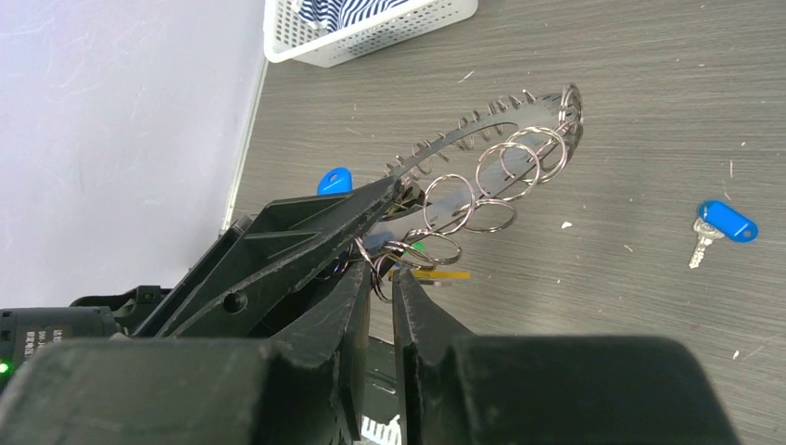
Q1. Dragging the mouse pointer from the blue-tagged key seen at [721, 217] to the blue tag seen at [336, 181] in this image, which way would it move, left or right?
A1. left

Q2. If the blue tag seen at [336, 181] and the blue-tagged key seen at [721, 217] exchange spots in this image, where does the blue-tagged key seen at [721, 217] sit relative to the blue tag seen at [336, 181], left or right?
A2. left

